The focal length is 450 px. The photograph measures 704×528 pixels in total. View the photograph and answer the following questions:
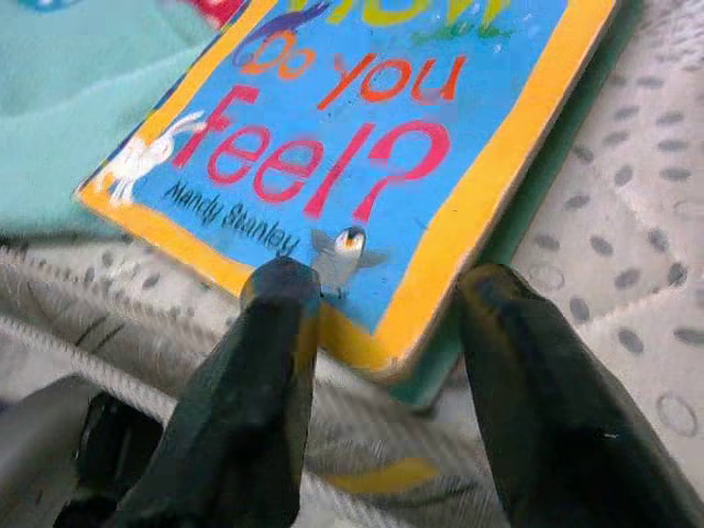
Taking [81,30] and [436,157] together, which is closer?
[436,157]

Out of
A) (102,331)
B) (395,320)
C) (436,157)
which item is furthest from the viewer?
(102,331)

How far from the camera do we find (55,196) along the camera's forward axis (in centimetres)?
19.4

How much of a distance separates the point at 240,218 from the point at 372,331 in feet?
0.207

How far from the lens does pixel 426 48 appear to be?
0.152 m

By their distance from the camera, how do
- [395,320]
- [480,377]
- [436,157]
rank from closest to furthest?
1. [480,377]
2. [395,320]
3. [436,157]

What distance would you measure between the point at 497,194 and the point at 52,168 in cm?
19.5

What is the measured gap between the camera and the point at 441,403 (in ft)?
0.390

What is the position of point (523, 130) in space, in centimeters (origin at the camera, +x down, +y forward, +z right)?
(-3.8, 13.0, 4.9)

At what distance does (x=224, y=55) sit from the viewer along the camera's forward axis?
191 mm

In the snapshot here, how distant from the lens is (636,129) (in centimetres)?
15.2

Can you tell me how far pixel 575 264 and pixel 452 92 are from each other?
2.55 inches

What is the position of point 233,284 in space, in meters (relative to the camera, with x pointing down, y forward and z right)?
(0.007, 0.136, -0.036)

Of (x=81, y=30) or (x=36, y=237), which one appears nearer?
(x=36, y=237)

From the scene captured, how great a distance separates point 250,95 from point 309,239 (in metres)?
0.075

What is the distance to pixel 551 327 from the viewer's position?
0.069 metres

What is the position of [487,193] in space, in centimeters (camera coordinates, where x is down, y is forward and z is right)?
(-1.8, 12.0, 3.6)

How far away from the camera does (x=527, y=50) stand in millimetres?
140

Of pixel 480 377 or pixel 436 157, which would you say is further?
pixel 436 157

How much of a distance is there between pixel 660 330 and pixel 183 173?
0.527 ft

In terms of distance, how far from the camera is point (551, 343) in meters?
0.066

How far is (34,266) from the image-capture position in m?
0.190

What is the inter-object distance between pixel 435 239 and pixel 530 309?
45mm
